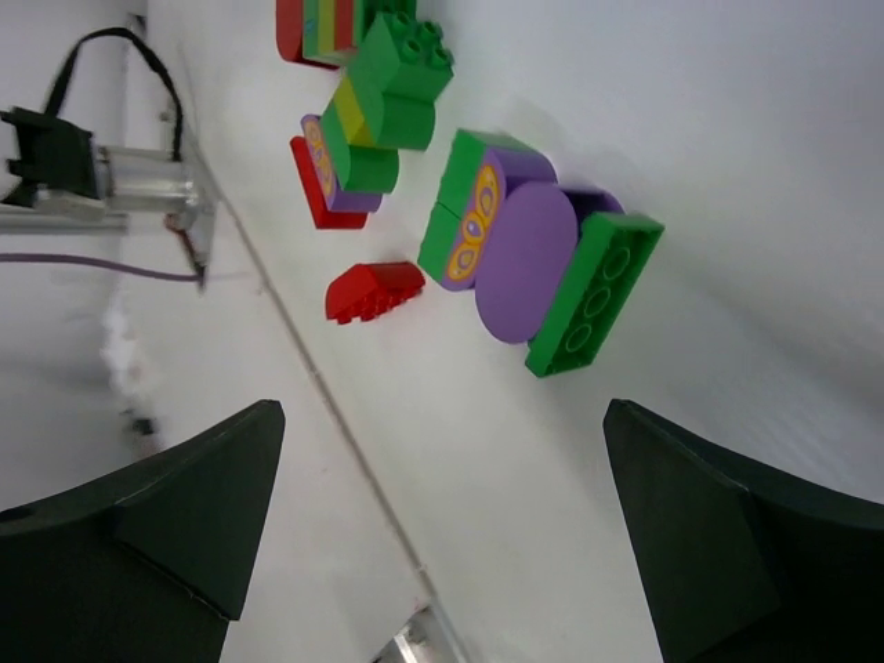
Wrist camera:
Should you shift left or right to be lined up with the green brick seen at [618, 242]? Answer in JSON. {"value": "right"}
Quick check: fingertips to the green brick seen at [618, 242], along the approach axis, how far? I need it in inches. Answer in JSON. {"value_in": 2.4}
